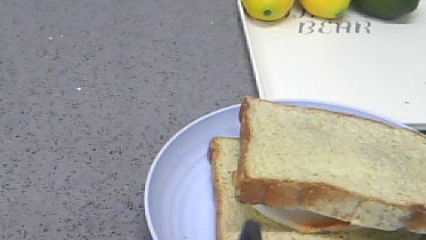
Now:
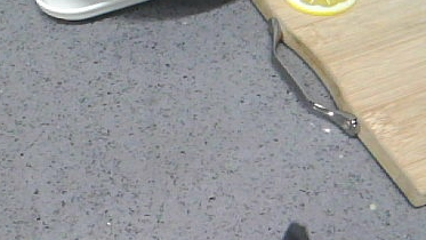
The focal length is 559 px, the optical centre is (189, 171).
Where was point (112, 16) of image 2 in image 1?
hidden
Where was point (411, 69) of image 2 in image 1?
out of view
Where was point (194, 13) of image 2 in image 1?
hidden
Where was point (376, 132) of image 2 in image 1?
out of view
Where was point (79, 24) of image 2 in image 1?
hidden
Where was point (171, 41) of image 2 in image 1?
hidden
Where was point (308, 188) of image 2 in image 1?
out of view
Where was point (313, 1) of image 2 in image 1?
out of view
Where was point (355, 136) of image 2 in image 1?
out of view
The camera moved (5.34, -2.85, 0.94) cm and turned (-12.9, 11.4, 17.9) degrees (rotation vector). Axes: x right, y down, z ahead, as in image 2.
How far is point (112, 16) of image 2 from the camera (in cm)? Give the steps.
Same point in image 1: hidden, so can't triangulate
Depth by eye ≈ 44.4 cm
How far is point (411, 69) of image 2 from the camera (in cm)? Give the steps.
Same point in image 1: out of view, so can't triangulate
Depth by eye ≈ 37.5 cm
